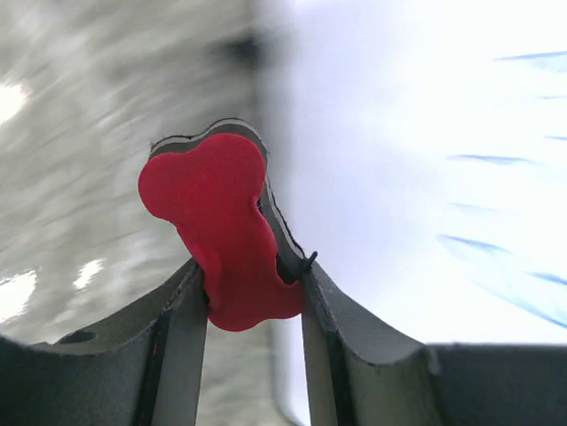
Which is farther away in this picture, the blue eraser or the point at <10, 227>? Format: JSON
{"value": null}
Give the depth of the point at <280, 146> relative to the camera. Use mm. Format: JSON
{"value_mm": 258}
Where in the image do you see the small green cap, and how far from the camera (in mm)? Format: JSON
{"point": null, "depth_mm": null}
What's the z-distance of the point at <105, 16> from the camera, in mm? Format: JSON
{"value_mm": 198}
The red bone-shaped eraser — depth, in mm? Format: JSON
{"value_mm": 120}
